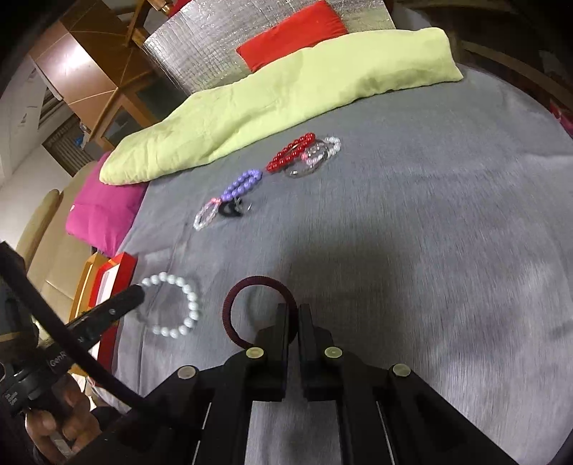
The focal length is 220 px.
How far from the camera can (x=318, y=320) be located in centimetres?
14.0

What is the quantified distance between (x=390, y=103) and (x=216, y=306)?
343 mm

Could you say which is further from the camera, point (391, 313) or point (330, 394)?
point (391, 313)

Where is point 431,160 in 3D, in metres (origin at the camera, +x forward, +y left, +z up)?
(0.161, -0.132, 0.085)

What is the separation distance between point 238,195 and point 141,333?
22.8 cm

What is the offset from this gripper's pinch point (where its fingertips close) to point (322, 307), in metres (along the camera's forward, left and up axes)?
(0.014, -0.021, -0.001)

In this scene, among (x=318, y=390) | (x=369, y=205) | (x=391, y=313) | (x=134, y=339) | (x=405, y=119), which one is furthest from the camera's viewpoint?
(x=134, y=339)

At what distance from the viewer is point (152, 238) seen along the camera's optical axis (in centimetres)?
36.4

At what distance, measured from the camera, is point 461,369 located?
0.263ft

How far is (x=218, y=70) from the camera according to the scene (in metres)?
0.680

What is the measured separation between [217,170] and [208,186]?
0.047 m

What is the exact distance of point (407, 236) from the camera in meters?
0.140

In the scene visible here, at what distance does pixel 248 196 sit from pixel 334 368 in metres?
0.230

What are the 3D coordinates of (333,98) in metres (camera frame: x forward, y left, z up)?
(0.278, -0.068, 0.240)

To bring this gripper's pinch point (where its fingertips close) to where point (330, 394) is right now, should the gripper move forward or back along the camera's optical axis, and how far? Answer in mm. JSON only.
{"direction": "back", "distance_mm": 66}

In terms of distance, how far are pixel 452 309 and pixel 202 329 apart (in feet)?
0.660

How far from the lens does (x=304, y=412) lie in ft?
0.362

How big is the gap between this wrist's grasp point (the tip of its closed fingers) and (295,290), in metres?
0.032

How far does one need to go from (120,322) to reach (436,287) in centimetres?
42.9

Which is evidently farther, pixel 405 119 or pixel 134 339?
pixel 134 339

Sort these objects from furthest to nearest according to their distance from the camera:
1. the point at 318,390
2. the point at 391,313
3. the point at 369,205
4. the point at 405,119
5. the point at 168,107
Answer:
the point at 168,107 → the point at 405,119 → the point at 369,205 → the point at 391,313 → the point at 318,390

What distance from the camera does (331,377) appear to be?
0.067m

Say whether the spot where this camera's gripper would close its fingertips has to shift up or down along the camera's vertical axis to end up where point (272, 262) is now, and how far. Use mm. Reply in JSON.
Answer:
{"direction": "up", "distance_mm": 28}

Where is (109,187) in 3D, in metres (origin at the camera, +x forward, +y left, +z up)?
(0.476, 0.548, 0.195)

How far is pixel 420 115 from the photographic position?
0.653 ft

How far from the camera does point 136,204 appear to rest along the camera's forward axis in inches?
20.42

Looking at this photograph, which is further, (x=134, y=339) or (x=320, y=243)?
(x=134, y=339)
